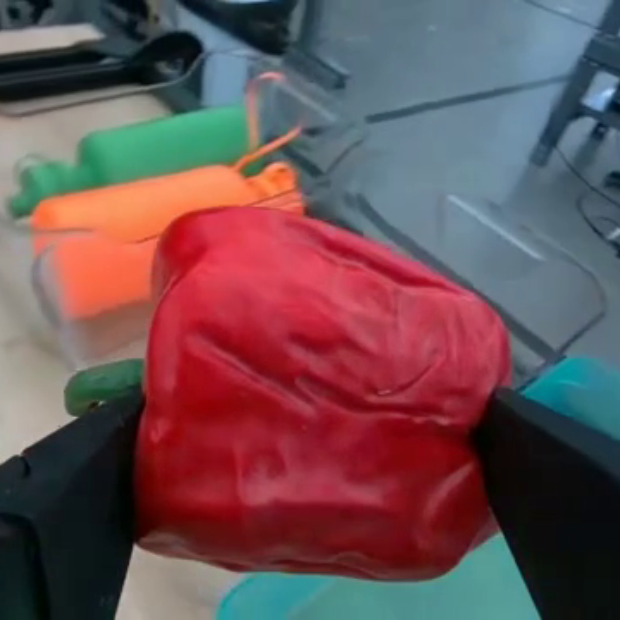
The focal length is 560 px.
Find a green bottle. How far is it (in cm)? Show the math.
Location: (167, 145)
Edge pixels: (22, 184), (245, 126)
Size in pixels = √((245 − 22)² + (184 − 126)²) = 230 px
True size ≈ 17.1 cm
Depth = focal length × true size / size in pixels = 560 × 17.1 / 230 = 41.6 cm
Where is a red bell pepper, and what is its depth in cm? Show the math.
Location: (328, 355)
Edge pixels: (307, 571), (342, 230)
Size in pixels = √((342 − 307)² + (571 − 230)²) = 343 px
True size ≈ 5.5 cm
Depth = focal length × true size / size in pixels = 560 × 5.5 / 343 = 9.0 cm
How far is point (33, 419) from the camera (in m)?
0.310
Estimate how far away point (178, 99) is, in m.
0.592
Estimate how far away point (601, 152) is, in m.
2.574
